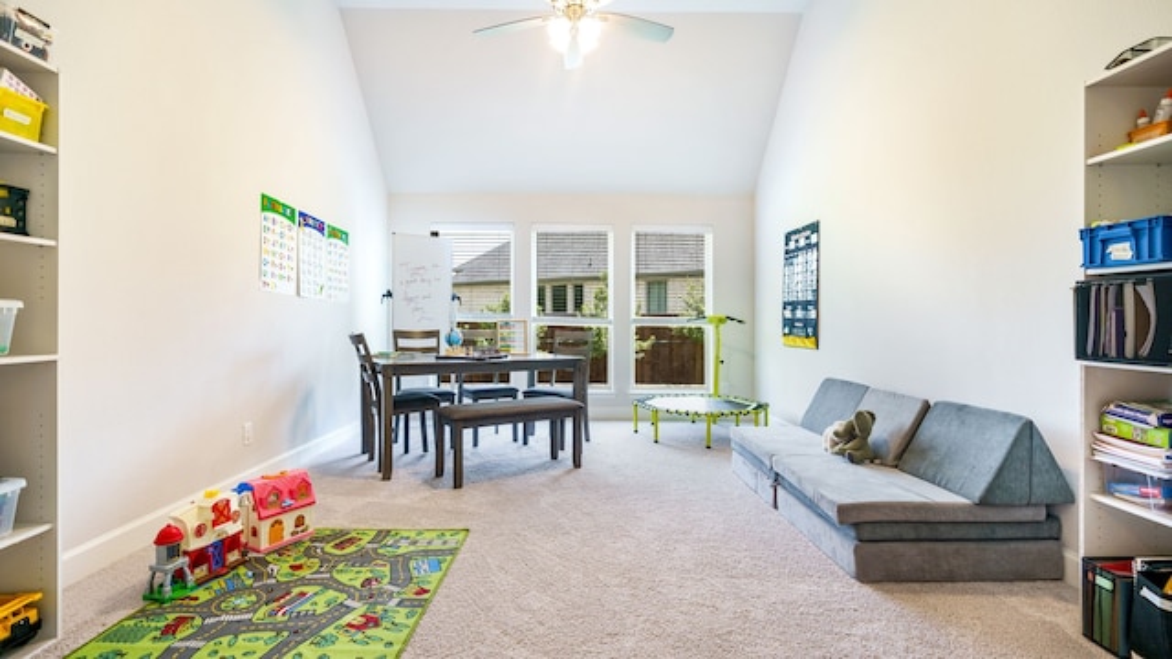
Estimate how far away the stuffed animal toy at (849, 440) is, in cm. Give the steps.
Edge pixels: (858, 410), (858, 464)
Physical size ≈ 28.9 cm
Size in the image = 464 − 410 = 54 px
Focal length ≈ 590 px
Distance from the camera = focal length × physical size / size in the image = 590 × 28.9 / 54 = 315.8 cm
